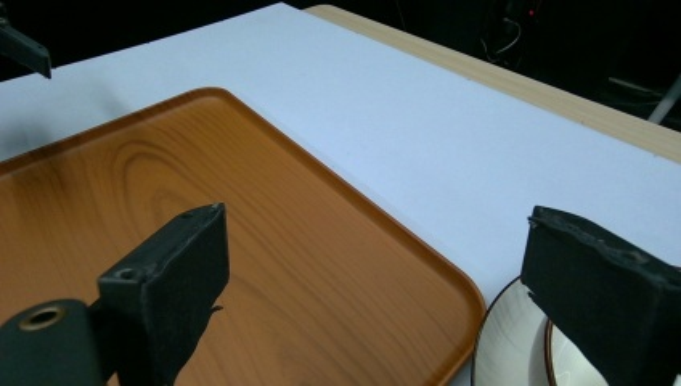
Q1. Say the depth of the point at (84, 225).
a) 48.3 inches b) 11.0 inches c) 101.3 inches d) 23.0 inches
A1. b

Q2. the depth at the point at (177, 246)?
a) 2.7 inches b) 12.9 inches c) 5.9 inches
A2. a

Q3. Report the depth value at the point at (126, 134).
a) 9.4 inches b) 14.4 inches
A3. b

Q4. Range to the point at (357, 45)?
a) 19.7 inches b) 77.4 inches c) 39.0 inches
A4. a

Q5. How far is the point at (158, 143) from where the picture was taken?
a) 13.8 inches b) 25.6 inches
A5. a

Q6. From where this photo was taken, how far away is the point at (350, 211)?
a) 10.9 inches b) 5.0 inches
A6. a

